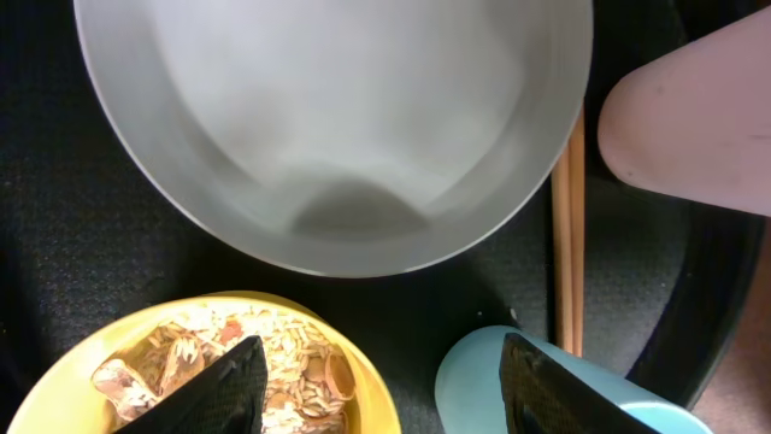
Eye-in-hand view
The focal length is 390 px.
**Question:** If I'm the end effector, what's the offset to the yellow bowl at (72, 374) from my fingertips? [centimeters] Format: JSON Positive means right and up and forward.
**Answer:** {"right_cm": -9.3, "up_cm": -2.1, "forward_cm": 1.2}

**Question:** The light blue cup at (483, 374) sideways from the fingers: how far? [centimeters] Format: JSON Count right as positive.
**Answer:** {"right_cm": 3.9}

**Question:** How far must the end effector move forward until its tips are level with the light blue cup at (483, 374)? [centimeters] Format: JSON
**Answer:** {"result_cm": 3.9}

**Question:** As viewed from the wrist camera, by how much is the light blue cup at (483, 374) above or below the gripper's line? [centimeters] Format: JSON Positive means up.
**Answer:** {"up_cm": -4.9}

